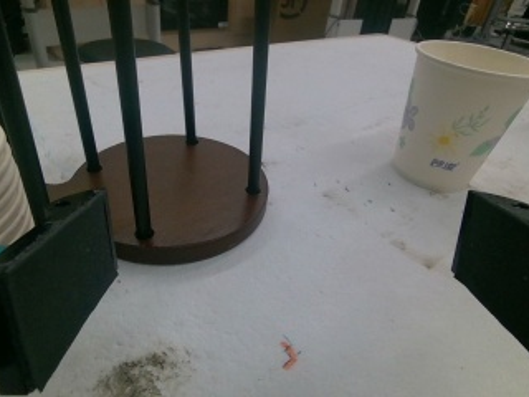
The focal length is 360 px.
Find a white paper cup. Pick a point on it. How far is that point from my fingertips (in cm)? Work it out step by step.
Where the fingertips would meet: at (282, 222), depth ≈ 11.4 cm
White paper cup: at (476, 81), depth ≈ 19.0 cm
Ahead = object depth - fingertip depth = 19.0 - 11.4 = 7.6 cm
Right of the fingertips ≈ 11.1 cm
Down from the fingertips ≈ -7.0 cm
Total distance = √(ahead² + right² + down²) = √(7.6² + 11.1² + (-7.0)²) = 15.2 cm
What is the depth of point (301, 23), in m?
2.447
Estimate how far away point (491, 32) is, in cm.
332.2
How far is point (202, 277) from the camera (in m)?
0.160
